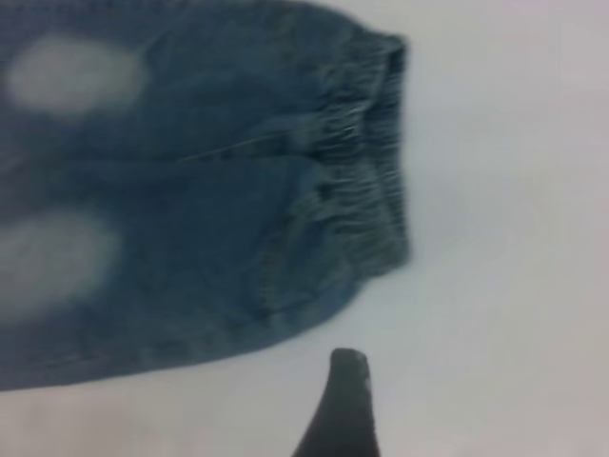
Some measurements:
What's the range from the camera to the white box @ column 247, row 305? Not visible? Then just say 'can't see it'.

can't see it

Quick one: point column 442, row 367 nearer the lens than the pants @ column 191, row 189? Not visible? Then just say 'can't see it'.

Yes

